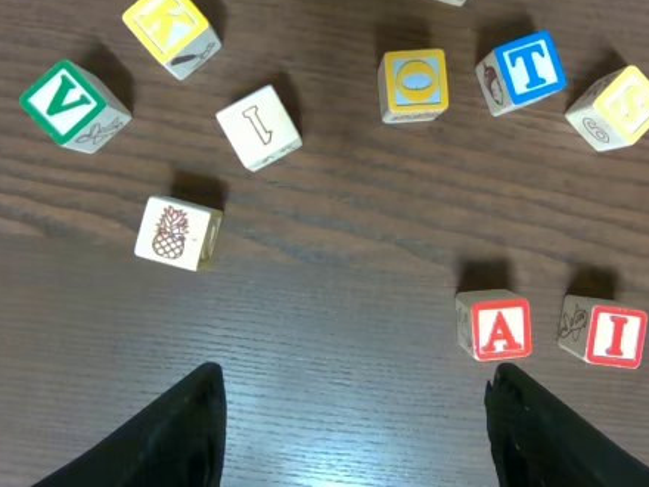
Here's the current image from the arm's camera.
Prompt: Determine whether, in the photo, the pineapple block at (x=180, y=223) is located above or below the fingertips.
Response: above

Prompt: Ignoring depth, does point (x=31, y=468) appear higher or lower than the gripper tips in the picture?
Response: lower

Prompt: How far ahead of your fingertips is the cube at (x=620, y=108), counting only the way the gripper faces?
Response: 0.169 meters

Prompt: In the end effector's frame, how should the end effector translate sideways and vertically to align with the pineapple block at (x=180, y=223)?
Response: 0.081 meters left and 0.028 meters down

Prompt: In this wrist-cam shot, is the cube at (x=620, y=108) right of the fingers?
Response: yes

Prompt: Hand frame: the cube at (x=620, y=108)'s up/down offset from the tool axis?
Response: 0.018 meters up

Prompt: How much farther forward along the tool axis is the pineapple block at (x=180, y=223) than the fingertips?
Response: 0.132 meters

